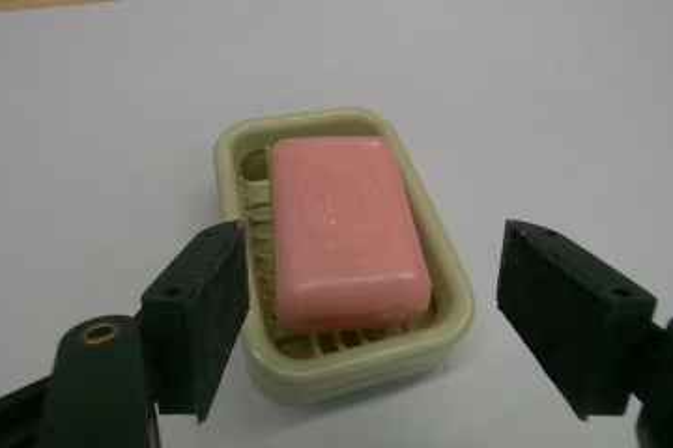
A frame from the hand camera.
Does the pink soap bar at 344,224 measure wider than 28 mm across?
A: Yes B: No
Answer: A
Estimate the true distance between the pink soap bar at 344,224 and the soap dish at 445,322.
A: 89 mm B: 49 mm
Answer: B
